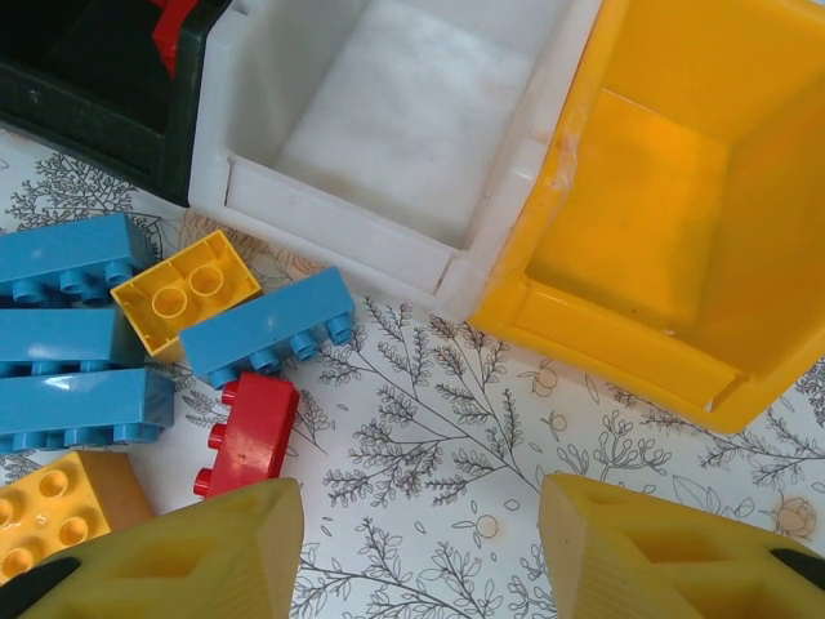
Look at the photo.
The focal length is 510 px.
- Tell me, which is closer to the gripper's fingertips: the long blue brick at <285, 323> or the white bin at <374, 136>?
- The long blue brick
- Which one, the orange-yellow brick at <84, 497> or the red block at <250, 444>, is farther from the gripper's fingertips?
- The orange-yellow brick
